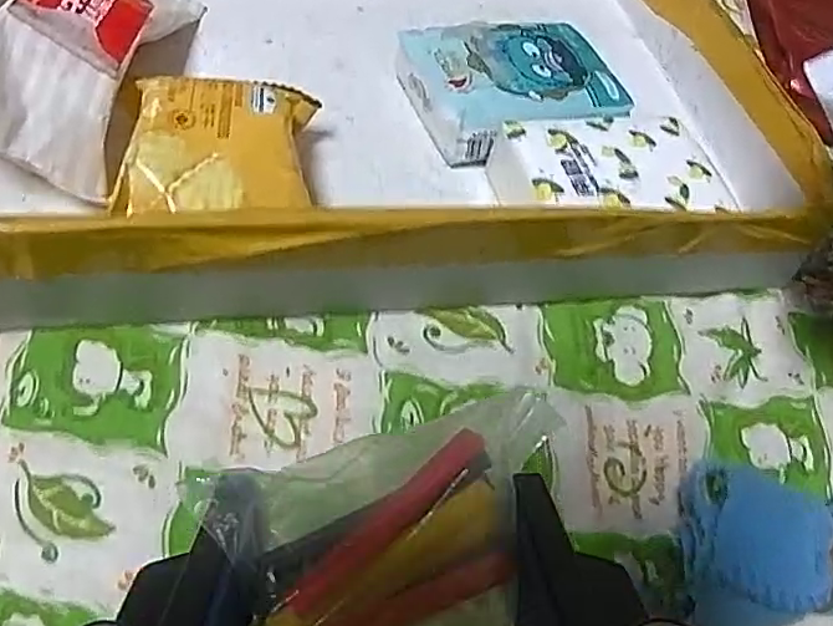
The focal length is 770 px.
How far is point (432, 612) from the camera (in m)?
0.098
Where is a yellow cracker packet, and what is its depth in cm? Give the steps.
Location: (209, 144)
Edges: (129, 143), (298, 156)
Apparent size = √((298 − 129)² + (156 − 143)²) = 169 px
Real size ≈ 4.7 cm
Depth = focal length × real size / apparent size = 770 × 4.7 / 169 = 21.4 cm
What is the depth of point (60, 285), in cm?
17.6
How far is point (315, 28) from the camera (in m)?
0.292
